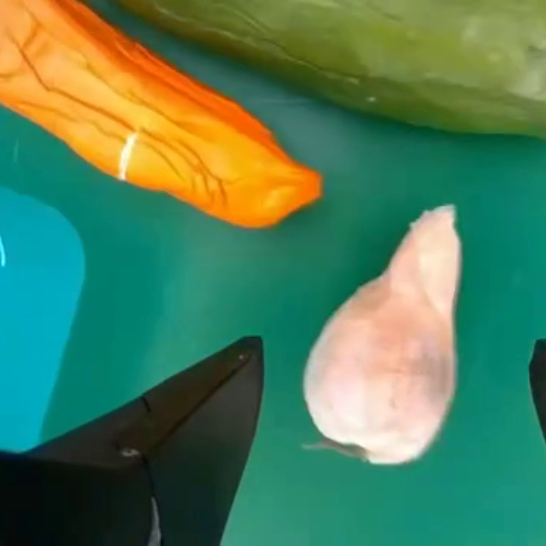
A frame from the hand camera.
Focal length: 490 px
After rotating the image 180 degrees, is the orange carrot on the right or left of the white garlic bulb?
right
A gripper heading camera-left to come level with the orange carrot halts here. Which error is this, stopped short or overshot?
stopped short
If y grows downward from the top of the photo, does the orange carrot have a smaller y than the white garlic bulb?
yes
